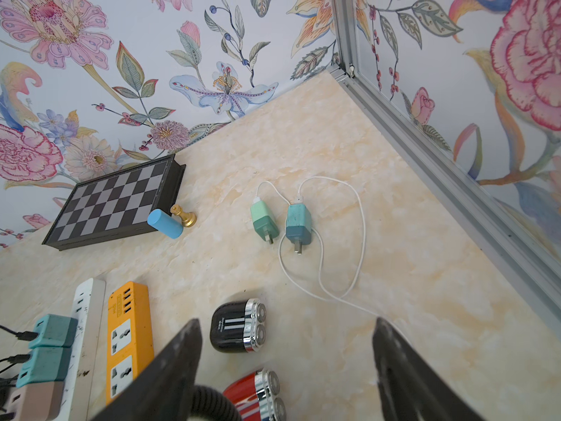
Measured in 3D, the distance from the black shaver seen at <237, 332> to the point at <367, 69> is 21.7 inches.
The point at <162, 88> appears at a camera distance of 20.3 inches.
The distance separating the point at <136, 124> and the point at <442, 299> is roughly 25.9 inches.
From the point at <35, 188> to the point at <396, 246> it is 32.7 inches.
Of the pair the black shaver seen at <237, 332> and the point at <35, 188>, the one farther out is the point at <35, 188>.
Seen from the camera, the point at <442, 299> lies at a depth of 10.1 inches.
